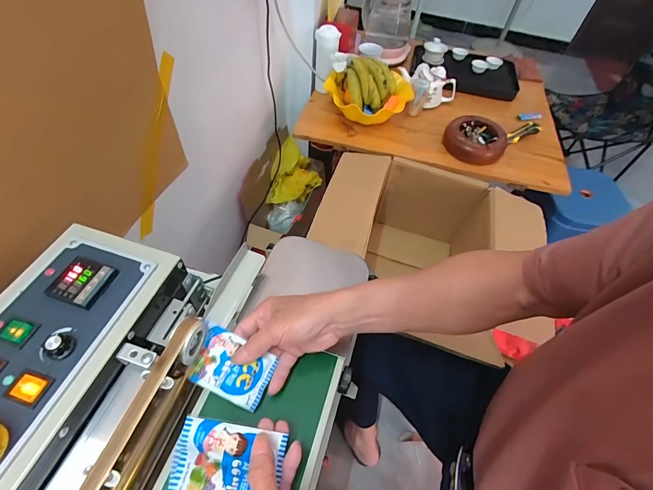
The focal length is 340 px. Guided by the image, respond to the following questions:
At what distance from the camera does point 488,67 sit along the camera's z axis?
1208 mm

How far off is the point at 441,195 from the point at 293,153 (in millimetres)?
521

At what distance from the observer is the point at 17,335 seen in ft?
1.029

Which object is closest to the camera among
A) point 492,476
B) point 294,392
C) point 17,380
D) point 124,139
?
point 17,380

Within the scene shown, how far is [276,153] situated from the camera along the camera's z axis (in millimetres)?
1127

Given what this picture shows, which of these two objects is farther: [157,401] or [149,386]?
[157,401]

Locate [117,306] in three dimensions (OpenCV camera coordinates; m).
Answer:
(-0.212, 0.062, 0.343)

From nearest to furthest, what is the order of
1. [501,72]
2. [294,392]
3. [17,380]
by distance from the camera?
[17,380], [294,392], [501,72]

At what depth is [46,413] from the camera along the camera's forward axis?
0.285 meters

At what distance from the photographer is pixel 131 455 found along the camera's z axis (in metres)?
0.328

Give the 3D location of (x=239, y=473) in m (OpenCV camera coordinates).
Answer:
(-0.078, 0.204, 0.302)

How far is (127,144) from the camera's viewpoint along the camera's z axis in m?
0.608

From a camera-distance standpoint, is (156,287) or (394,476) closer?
(156,287)

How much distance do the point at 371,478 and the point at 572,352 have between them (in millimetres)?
816

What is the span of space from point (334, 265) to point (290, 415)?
0.727ft

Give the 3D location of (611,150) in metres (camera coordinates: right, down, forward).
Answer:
(1.326, -0.438, 1.570)

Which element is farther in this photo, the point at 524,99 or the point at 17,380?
the point at 524,99

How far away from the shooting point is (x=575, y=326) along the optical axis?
0.282m

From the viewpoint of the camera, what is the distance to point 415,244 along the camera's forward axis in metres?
1.034

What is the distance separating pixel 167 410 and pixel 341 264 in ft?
0.985

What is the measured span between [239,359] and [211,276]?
1.040 ft

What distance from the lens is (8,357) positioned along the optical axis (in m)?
0.303

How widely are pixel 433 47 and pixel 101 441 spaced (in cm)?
136.0
